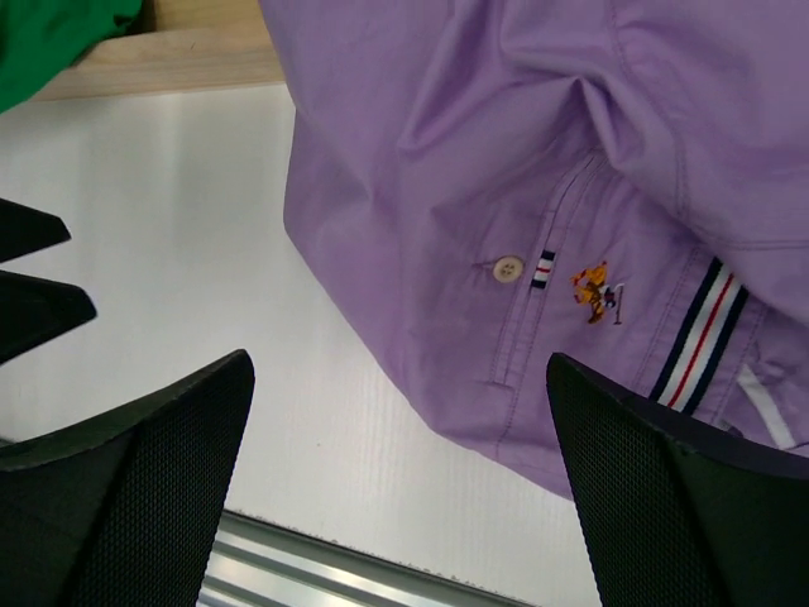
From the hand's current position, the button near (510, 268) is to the right.
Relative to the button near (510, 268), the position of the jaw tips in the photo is lower.
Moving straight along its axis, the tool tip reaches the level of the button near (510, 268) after 8.6 cm.
